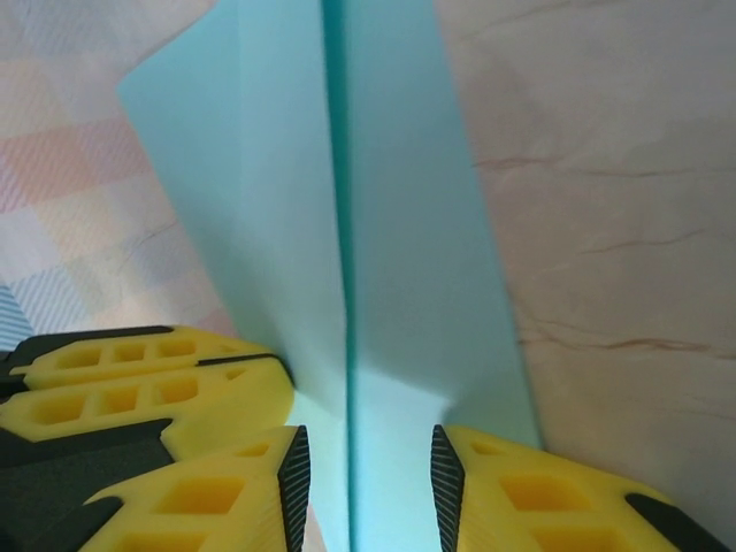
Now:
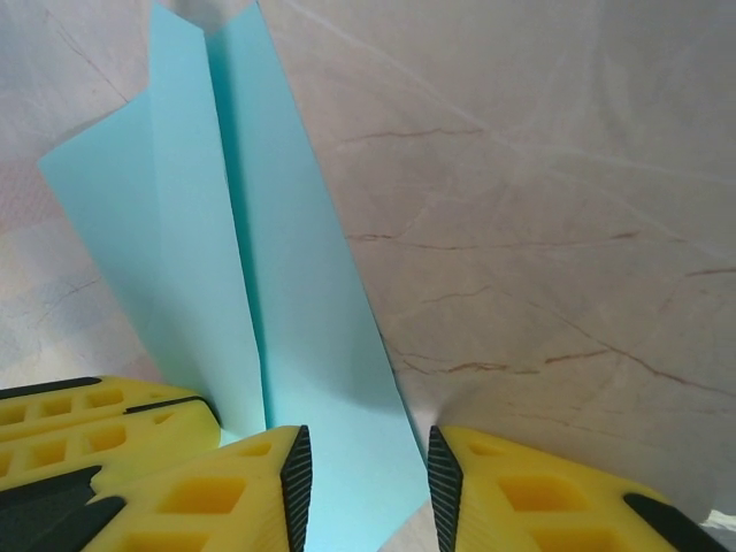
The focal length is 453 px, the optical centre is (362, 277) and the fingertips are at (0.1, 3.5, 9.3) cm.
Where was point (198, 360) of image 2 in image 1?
[277, 315]
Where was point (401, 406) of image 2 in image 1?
[523, 388]
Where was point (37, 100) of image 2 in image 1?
[115, 16]
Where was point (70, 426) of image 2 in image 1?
[142, 373]
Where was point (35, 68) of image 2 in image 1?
out of view
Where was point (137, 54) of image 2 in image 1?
out of view
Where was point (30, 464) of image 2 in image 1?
[102, 409]
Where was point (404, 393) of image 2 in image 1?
[531, 372]
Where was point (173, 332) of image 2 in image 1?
[251, 285]
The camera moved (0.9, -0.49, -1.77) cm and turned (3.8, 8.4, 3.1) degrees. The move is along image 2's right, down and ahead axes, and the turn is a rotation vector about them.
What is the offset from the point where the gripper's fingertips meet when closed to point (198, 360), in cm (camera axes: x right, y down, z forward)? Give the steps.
Same point in image 1: (277, 315)
Lens distortion: small
Without the rotation = (277, 315) rotated by (-3.8, -8.4, -3.1) degrees = (208, 354)
Parallax in x = 208 - 198 = 10 px
Pixels from centre = 208 - 362 = -154 px
Depth = (focal length * move right - pixels from centre * move ahead) / parallax = (453 * 0.9 - (-154) * (-1.77)) / 10 = (407.7 - 272.58) / 10 = 135.12 / 10 = 13.5 cm
Right of the camera = (x - centre x) * depth / focal length = (198 - 362) * 13.5 / 453 = -4.9 cm
Down from the camera = (y - centre y) * depth / focal length = (360 - 277) * 13.5 / 453 = 2.5 cm
Offset = (right, down, depth) - fingertips = (-4.9, 2.5, 13.5) - (0.1, 3.5, 9.3) = (-5.0, -1.0, 4.2) cm
Between the fingers? no
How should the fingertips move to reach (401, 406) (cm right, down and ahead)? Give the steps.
Same point in image 1: (523, 388)
Lens distortion: small
Without the rotation = (523, 388) rotated by (-3.8, -8.4, -3.1) degrees = (460, 408)
Parallax in x = 460 - 401 = 59 px
Pixels from centre = 460 - 362 = 98 px
Depth = (focal length * move right - pixels from centre * move ahead) / parallax = (453 * 0.9 - 98 * (-1.77)) / 59 = (407.7 - (-173.46)) / 59 = 581.16 / 59 = 9.9 cm
Right of the camera = (x - centre x) * depth / focal length = (401 - 362) * 9.9 / 453 = 0.9 cm
Down from the camera = (y - centre y) * depth / focal length = (406 - 277) * 9.9 / 453 = 2.8 cm
Offset = (right, down, depth) - fingertips = (0.9, 2.8, 9.9) - (0.1, 3.5, 9.3) = (0.8, -0.7, 0.6) cm
Between the fingers? maybe
